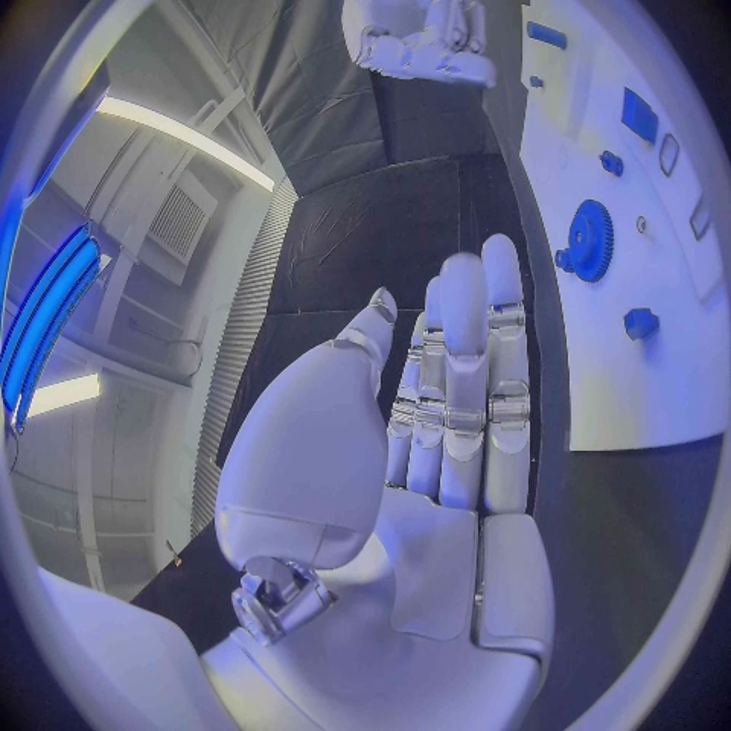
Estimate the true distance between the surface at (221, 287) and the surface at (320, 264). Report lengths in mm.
The segment joining the surface at (221, 287) and the surface at (320, 264) has a length of 1218 millimetres.

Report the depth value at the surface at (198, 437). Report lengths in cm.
The depth of the surface at (198, 437) is 129.1 centimetres.

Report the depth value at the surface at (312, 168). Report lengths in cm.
Looking through the camera, the surface at (312, 168) is about 110.6 centimetres away.

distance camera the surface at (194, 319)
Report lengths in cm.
The surface at (194, 319) lies at roughly 150.4 centimetres from the camera.

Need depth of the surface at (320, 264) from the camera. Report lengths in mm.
Relative to the camera, the surface at (320, 264) sits at a depth of 1039 millimetres.

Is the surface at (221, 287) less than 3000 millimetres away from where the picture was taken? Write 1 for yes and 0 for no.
1

